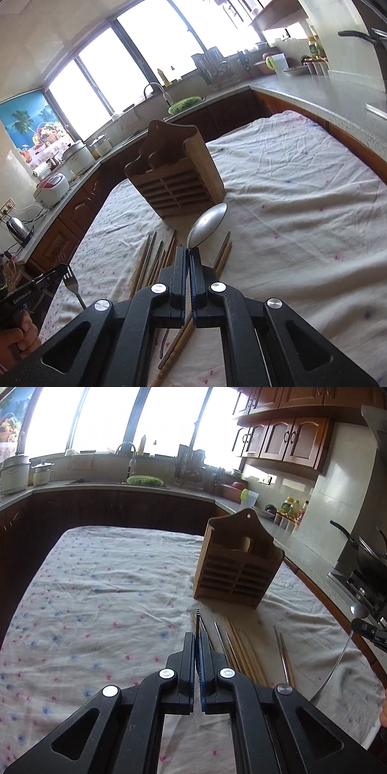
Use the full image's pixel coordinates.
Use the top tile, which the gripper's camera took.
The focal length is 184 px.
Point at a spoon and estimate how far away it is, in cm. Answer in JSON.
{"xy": [206, 222], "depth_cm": 12.0}
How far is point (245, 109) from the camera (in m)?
1.116
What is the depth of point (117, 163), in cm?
152.3
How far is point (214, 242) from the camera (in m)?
0.275
